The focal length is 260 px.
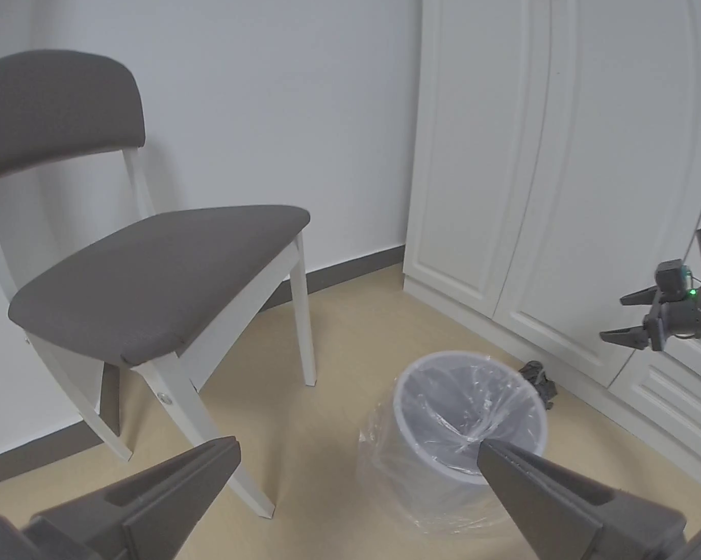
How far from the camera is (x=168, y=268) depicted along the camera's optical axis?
0.239m

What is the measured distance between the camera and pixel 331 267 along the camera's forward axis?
1.074 meters

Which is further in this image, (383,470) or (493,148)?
(493,148)

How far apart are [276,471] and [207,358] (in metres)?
0.386

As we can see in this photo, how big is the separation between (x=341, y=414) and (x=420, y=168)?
30.74 inches

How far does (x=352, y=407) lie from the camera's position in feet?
1.923

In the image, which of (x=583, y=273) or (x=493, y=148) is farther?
(x=493, y=148)

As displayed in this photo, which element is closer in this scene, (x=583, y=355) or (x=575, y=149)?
(x=575, y=149)

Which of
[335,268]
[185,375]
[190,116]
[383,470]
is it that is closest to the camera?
[185,375]

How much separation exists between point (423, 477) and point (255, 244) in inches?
13.55

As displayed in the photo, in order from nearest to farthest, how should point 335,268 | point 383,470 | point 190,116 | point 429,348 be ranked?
point 383,470, point 190,116, point 429,348, point 335,268

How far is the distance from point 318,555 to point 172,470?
47.0cm

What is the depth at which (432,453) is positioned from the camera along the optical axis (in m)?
0.315

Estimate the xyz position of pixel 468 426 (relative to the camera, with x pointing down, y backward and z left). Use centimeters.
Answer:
(23.1, -35.7, -18.9)

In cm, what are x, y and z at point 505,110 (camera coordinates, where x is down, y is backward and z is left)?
(-44.7, -56.1, -39.2)

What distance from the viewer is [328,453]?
0.476 metres

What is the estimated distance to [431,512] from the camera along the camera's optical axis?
251 millimetres

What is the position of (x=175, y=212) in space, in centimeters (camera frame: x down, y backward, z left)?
(-14.4, -47.2, 35.2)

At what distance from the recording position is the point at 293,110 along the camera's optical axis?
743 millimetres

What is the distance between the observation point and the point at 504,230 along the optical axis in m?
0.666

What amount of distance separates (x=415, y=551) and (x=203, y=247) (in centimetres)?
57.2

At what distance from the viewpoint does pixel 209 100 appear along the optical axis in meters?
0.593

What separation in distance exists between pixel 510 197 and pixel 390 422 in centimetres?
63.7
